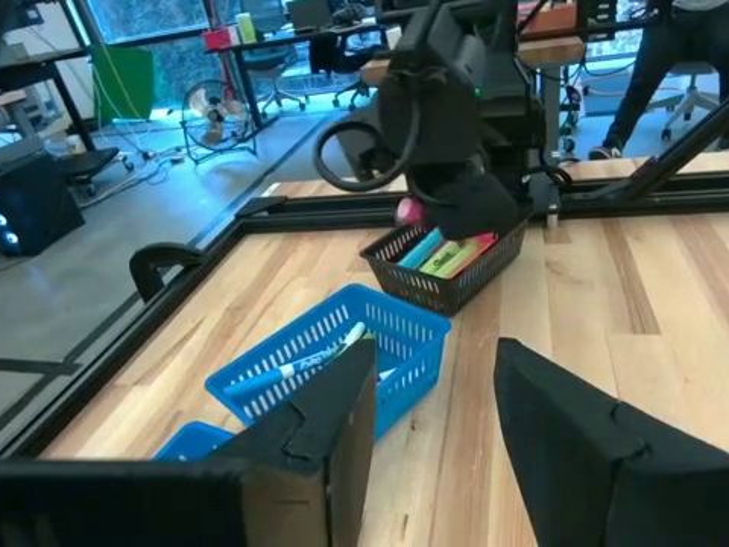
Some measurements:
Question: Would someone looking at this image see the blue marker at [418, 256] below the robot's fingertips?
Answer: No.

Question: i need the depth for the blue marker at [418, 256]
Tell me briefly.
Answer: Roughly 507 millimetres.

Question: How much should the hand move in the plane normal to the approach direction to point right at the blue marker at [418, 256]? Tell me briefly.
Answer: Go 14 millimetres right and 96 millimetres down.

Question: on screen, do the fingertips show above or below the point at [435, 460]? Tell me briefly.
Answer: The fingertips appear above the point at [435, 460] in the image.

